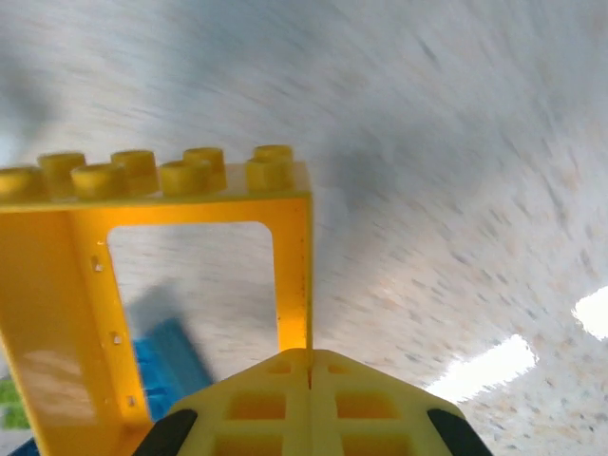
[request] Check: the blue plastic brick at [171, 366] nearer than 10 inches to camera?
[reply] yes
[request] What's the distance from my viewpoint to pixel [206, 256]?
[reply] Its depth is about 6 inches.
[request] Looking at this photo, what's the depth of pixel [279, 390]?
[reply] The depth is 3 inches.
[request] Tell me the distance between the camera and the speckled table at [427, 143].
[reply] It's 5 inches away.
[request] Length of the straight line joining the blue plastic brick at [171, 366] and pixel [568, 440]?
[reply] roughly 6 inches
[request] Give an estimate of the distance between the speckled table at [427, 143] and pixel [279, 390].
[reply] They're about 4 inches apart.
